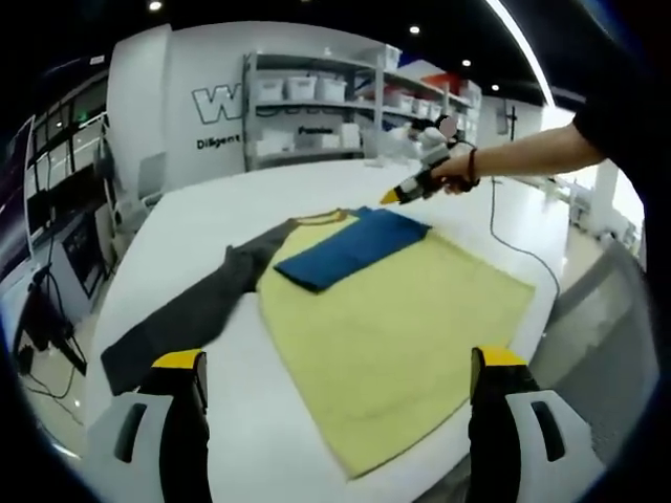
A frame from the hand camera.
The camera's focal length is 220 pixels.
> How far is it from the spot at (229, 284) over to the spot at (219, 107)? Report lengths in millimetres. No need to be exact.
~2606 millimeters
> From where the camera is, is the spot at (346, 297) the more distant one compared to the spot at (311, 103)?
nope
> Guess how far the spot at (426, 75) is from the lens. Report lengths in millimetres. No need to be exact.
~3116 millimeters
> What is the distance between the camera and the spot at (219, 107)? Report lengths in millimetres. No need to be exact.
~1859 millimeters
> Depth to the spot at (167, 343), please. Report lengths in millimetres. No need to be exact.
~184 millimeters
> Tell me if the spot at (229, 284) is beyond 200 millimeters from the camera.
yep
> Determine the distance from the spot at (254, 277) to the spot at (346, 297). Report lengths in millimetres. No need to be exact.
~133 millimeters
